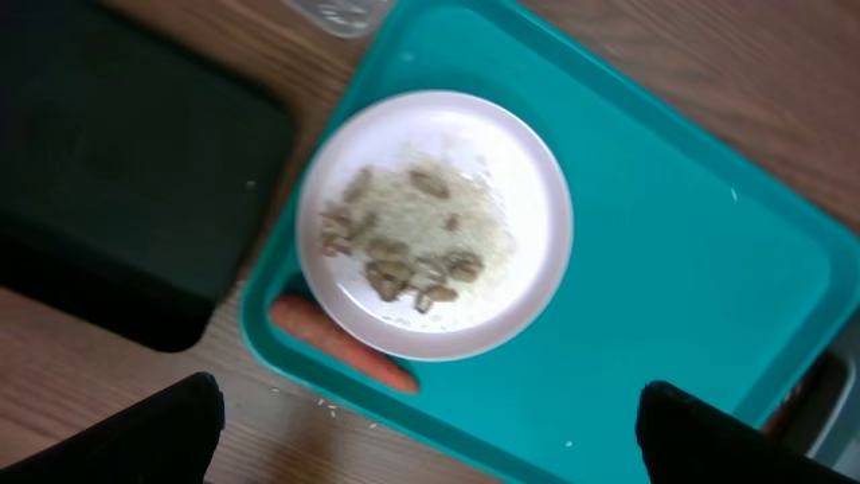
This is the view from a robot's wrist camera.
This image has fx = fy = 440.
Prompt: Tell me how to nudge the arm so it's aiming right at the white bowl located at x=446, y=125.
Response: Right: 1.1 centimetres and up: 1.4 centimetres

Prompt: Looking down the gripper's axis, how far ahead of the tips is the carrot located at x=305, y=323?
Response: 17.3 centimetres

Prompt: How far is the teal tray located at x=703, y=303 from the end effector fingertips?
Response: 32.8 centimetres

Prompt: Tell me how far into the scene the white bowl located at x=446, y=125 sits, measured from the camera.
Response: 29.4 centimetres

Prompt: The carrot located at x=305, y=323 - right of the hand or not? True or false?
Response: False

